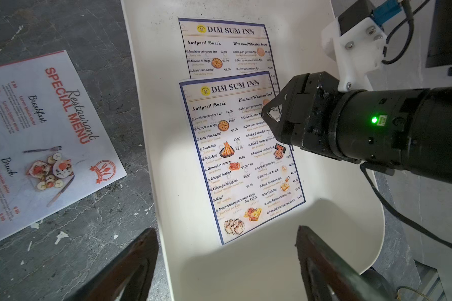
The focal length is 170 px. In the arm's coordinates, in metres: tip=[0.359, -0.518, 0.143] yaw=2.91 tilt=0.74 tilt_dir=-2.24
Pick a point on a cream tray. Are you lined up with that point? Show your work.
Cream tray: pixel (247, 276)
Going straight down, the gripper lands at: (191, 206)
Gap right in the picture ≈ 0.061 m
Gap up in the picture ≈ -0.071 m
Picture right, in the arm's axes = (cos(yaw), sin(yaw)) = (cos(2.91), sin(2.91)) = (-0.973, 0.230)
Picture up, in the arm's axes = (-sin(yaw), cos(yaw)) = (-0.230, -0.973)
Move = gap right * picture right + gap up * picture up = 0.061 * (-0.973, 0.230) + (-0.071) * (-0.230, -0.973) = (-0.043, 0.083) m
New position = tip + move = (0.359, -0.518) + (-0.043, 0.083) = (0.316, -0.435) m
Length of the move = sqrt((-0.043)^2 + 0.083^2) = 0.093 m
Lined up (within 0.02 m)? 0.093 >= 0.02, so no
